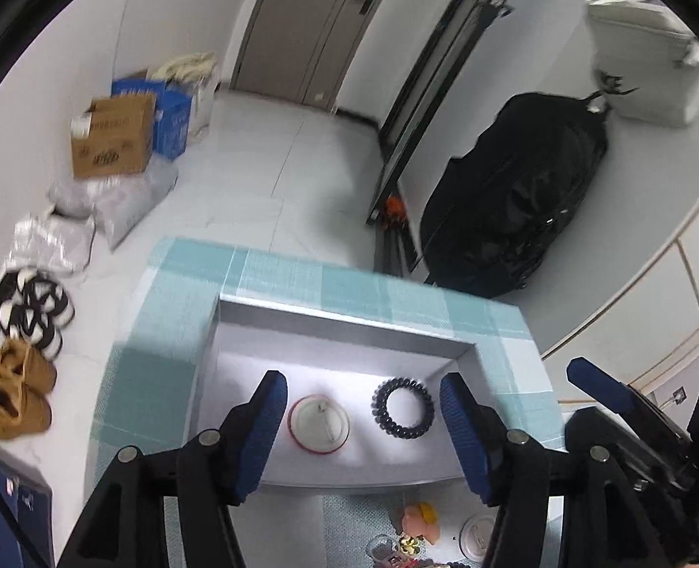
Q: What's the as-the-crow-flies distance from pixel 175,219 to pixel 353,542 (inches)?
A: Roughly 38.0 in
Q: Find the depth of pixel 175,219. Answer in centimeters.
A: Roughly 82.8 cm
